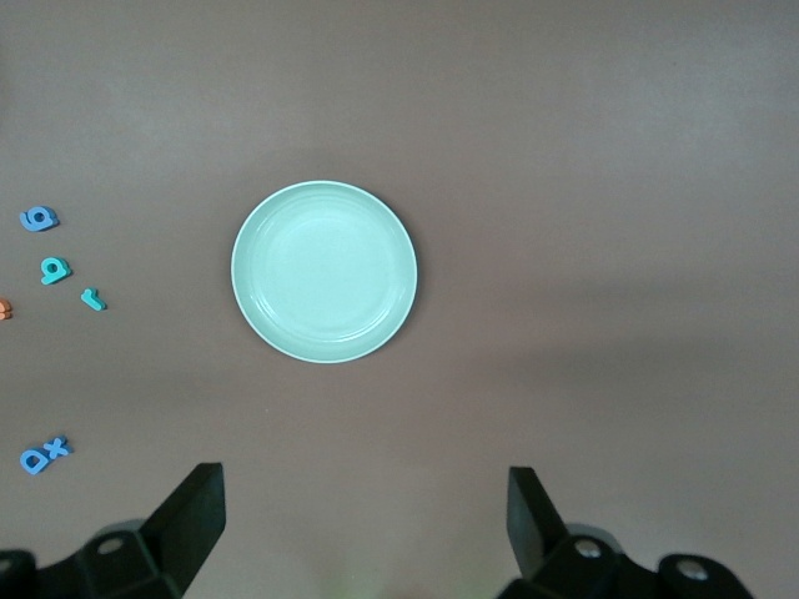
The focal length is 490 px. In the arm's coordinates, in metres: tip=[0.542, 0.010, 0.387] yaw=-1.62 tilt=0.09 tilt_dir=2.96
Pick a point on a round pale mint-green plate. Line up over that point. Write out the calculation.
Round pale mint-green plate: pixel (322, 267)
Going straight down, the gripper lands at: (393, 285)
Offset right in the picture ≈ -0.078 m
Offset up in the picture ≈ 0.020 m
Picture right, in the arm's axes = (cos(yaw), sin(yaw)) = (cos(-1.62), sin(-1.62)) = (-0.049, -0.999)
Picture up, in the arm's axes = (-sin(yaw), cos(yaw)) = (0.999, -0.049)
Move = offset right × picture right + offset up × picture up = -0.078 × (-0.049, -0.999) + 0.020 × (0.999, -0.049) = (0.024, 0.077) m
New position = tip + move = (0.542, 0.010) + (0.024, 0.077) = (0.566, 0.087) m
Length of the move = √(0.024² + 0.077²) = 0.081 m
Lined up already (within 0.02 m)? 0.081 ≥ 0.02, so no
